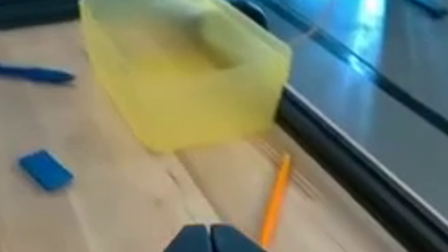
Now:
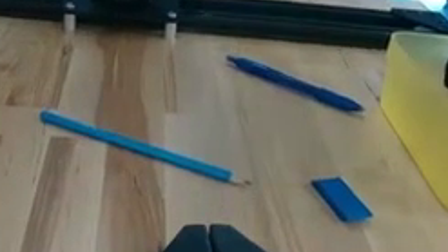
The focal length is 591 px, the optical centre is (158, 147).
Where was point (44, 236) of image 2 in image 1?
out of view
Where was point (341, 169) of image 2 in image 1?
[50, 140]
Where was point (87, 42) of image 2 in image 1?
out of view
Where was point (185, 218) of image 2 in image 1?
out of view
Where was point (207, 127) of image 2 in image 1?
out of view
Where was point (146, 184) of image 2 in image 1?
out of view
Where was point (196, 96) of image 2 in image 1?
out of view
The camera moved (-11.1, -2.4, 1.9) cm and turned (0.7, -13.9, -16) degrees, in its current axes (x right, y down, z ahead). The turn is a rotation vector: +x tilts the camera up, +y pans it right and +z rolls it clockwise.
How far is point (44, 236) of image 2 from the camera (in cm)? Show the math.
Match in image 1: out of view, so can't triangulate
Depth: about 36.6 cm
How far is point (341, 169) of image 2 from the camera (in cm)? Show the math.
Match in image 1: (50, 140)
Lens distortion: small
With the camera's turn undone = (50, 140) rotated by (-0.7, 13.9, 16) degrees = (198, 138)
Shift in x = 198 - 341 = -143 px
Pixels from centre = 198 - 158 = 40 px
Depth = (focal length * move right - pixels from centre * move ahead) / shift = (591 * (-11.1) - 40 * 1.9) / (-143) = (-6560.1 - 76) / (-143) = -6636.1 / (-143) = 46.4 cm
